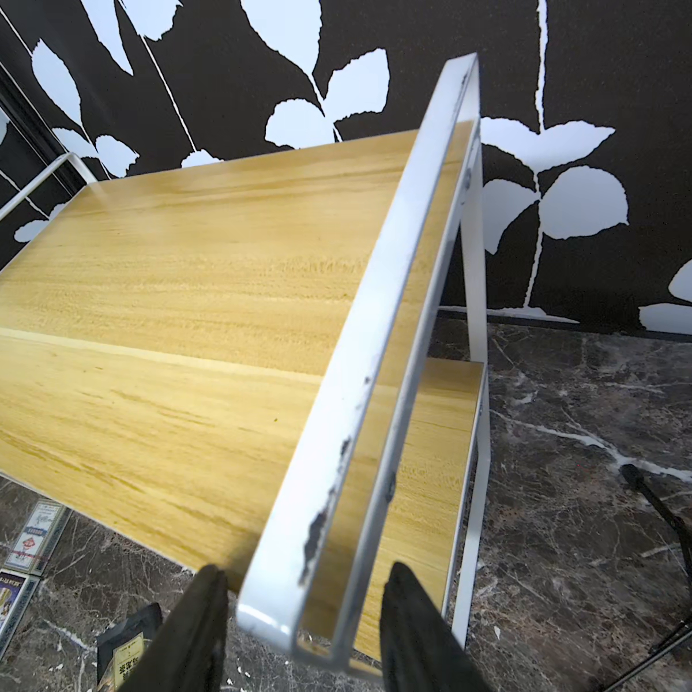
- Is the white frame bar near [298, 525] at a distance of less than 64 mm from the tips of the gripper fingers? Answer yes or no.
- Yes.
